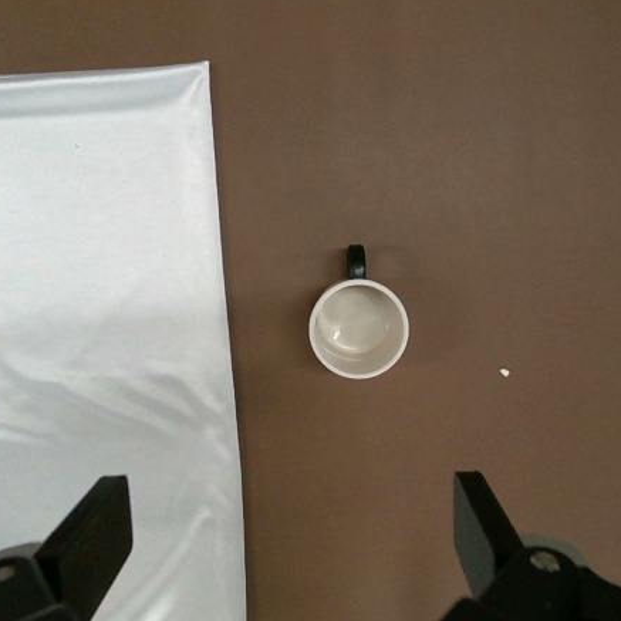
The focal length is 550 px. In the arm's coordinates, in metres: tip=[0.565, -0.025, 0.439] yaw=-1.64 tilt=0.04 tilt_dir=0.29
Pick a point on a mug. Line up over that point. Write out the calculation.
Mug: pixel (360, 330)
Where the gripper would land: (322, 311)
Gap right in the image ~ 0.040 m
Gap up in the image ~ -0.027 m
Image right, in the arm's axes = (cos(yaw), sin(yaw)) = (cos(-1.64), sin(-1.64)) = (-0.069, -0.998)
Image up, in the arm's axes = (-sin(yaw), cos(yaw)) = (0.998, -0.069)
Move = gap right * image right + gap up * image up = 0.040 * (-0.069, -0.998) + (-0.027) * (0.998, -0.069) = (-0.030, -0.038) m
Target = tip + move = (0.565, -0.025) + (-0.030, -0.038) = (0.535, -0.063) m
Distance to move = sqrt((-0.030)**2 + (-0.038)**2) = 0.048 m
Already lined up (within 0.02 m)? 0.048 >= 0.02, so no
